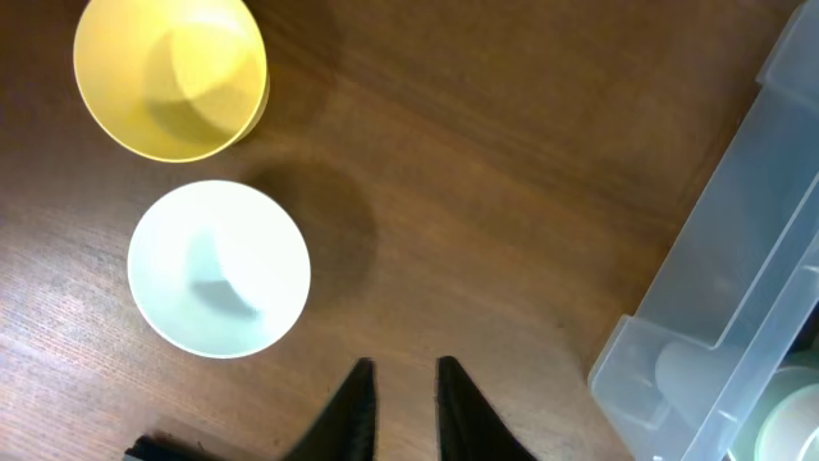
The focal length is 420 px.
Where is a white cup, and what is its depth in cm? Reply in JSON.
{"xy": [218, 251], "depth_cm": 31.6}
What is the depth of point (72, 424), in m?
0.330
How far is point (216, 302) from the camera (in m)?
0.315
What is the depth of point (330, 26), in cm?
30.5
